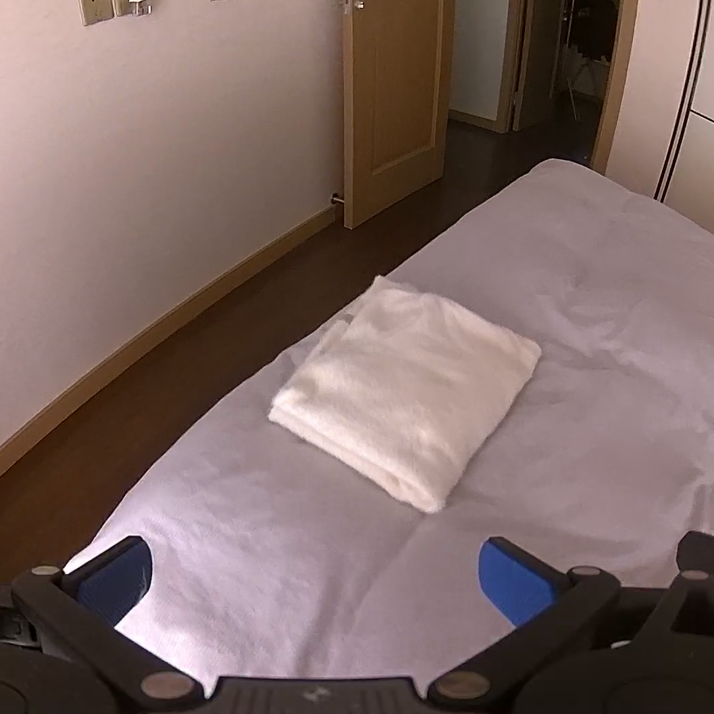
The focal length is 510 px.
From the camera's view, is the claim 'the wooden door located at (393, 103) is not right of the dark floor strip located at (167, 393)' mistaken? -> Yes.
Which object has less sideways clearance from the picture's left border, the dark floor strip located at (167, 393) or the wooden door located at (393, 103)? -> The dark floor strip.
